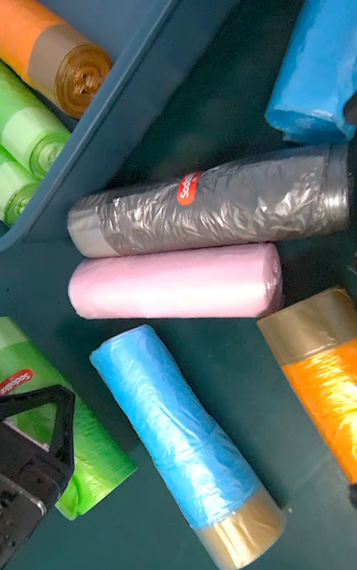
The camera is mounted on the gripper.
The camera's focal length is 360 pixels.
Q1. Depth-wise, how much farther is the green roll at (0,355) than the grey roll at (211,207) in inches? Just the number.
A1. 1.6

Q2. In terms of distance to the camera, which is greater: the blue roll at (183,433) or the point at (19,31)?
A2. point at (19,31)

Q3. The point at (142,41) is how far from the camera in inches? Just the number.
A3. 7.3

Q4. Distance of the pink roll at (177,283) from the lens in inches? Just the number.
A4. 8.5

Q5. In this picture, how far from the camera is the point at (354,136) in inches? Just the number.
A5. 8.1

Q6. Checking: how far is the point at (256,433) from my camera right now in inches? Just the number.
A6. 9.2

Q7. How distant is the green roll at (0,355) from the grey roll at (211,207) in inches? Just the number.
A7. 6.4

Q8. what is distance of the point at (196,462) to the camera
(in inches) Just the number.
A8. 8.2

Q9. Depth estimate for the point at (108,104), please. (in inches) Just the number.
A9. 7.6

